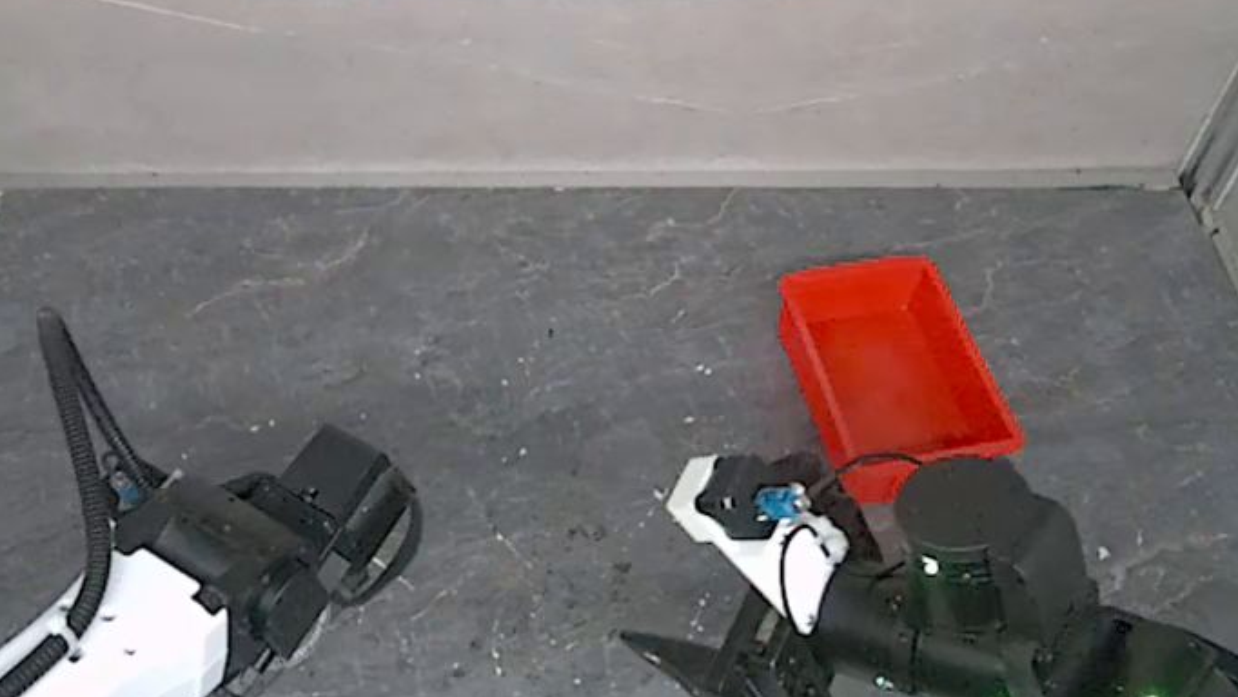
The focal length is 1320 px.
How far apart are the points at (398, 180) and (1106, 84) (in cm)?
65.2
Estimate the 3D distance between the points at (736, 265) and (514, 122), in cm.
24.4
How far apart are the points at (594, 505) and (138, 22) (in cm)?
56.1
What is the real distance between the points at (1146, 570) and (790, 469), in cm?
45.6
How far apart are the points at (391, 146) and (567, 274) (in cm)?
22.0
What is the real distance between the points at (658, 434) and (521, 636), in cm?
20.2
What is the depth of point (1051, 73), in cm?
118.0
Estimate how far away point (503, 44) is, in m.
1.16
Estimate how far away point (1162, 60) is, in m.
1.18
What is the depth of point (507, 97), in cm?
120.0
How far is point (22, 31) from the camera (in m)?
1.14
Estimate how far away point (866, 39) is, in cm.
114.9
